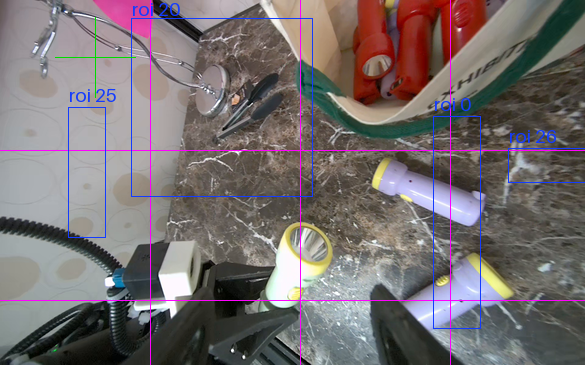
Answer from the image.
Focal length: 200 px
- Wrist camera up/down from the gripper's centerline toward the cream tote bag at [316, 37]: up
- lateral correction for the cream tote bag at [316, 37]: right
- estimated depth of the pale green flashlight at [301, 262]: 6.4 in
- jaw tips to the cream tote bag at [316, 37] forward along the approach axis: 9.5 in
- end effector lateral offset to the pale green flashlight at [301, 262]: right by 0.3 in
